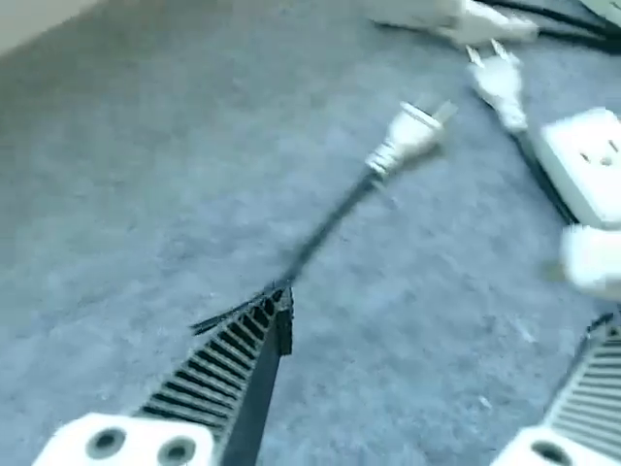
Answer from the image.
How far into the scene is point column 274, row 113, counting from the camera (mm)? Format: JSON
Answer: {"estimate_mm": 267}
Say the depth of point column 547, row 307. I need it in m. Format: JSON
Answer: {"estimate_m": 0.179}
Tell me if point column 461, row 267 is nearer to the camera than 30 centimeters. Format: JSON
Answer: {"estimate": true}
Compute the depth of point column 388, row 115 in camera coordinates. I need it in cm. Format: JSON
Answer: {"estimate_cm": 24.2}
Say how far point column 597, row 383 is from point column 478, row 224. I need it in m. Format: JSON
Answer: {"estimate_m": 0.115}
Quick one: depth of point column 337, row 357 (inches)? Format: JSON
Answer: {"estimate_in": 7.7}
